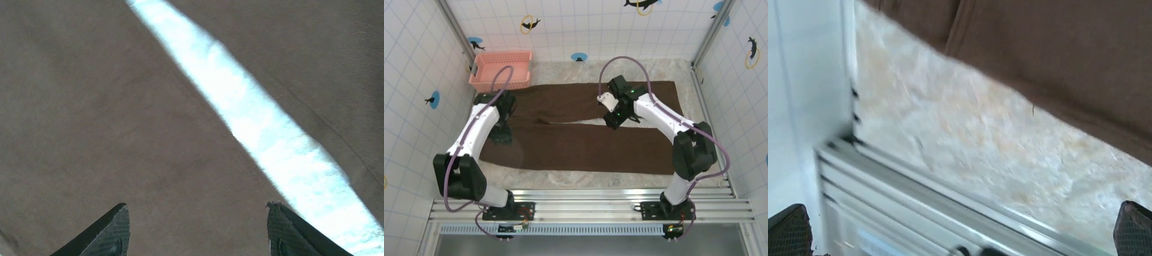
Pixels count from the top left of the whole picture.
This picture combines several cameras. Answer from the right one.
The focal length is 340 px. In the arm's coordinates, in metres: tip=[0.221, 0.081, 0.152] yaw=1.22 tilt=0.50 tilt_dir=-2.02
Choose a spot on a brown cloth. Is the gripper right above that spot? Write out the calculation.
Brown cloth: at (1072, 5)
Spot straight below the gripper: (1071, 74)
Offset right in the picture: about -0.004 m
Offset up in the picture: about 0.040 m
Picture right, in the arm's axes = (cos(yaw), sin(yaw)) = (cos(1.22), sin(1.22)) = (0.344, 0.939)
Picture up, in the arm's axes = (-sin(yaw), cos(yaw)) = (-0.939, 0.344)
Move = offset right * picture right + offset up * picture up = -0.004 * (0.344, 0.939) + 0.040 * (-0.939, 0.344) = (-0.039, 0.010) m
New position = tip + move = (0.221, 0.081) + (-0.039, 0.010) = (0.182, 0.091) m
Length of the move = sqrt((-0.039)^2 + 0.010^2) = 0.040 m
Lined up (within 0.02 m)? 0.040 >= 0.02, so no
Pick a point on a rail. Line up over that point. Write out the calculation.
Rail: at (940, 224)
Spot straight below the gripper: (1071, 74)
Offset right in the picture: about -0.107 m
Offset up in the picture: about -0.176 m
Picture right, in the arm's axes = (cos(yaw), sin(yaw)) = (cos(1.22), sin(1.22)) = (0.344, 0.939)
Picture up, in the arm's axes = (-sin(yaw), cos(yaw)) = (-0.939, 0.344)
Move = offset right * picture right + offset up * picture up = -0.107 * (0.344, 0.939) + (-0.176) * (-0.939, 0.344) = (0.128, -0.161) m
New position = tip + move = (0.221, 0.081) + (0.128, -0.161) = (0.349, -0.080) m
Length of the move = sqrt(0.128^2 + (-0.161)^2) = 0.206 m
Lined up to begin with (within 0.02 m)? 0.206 >= 0.02, so no
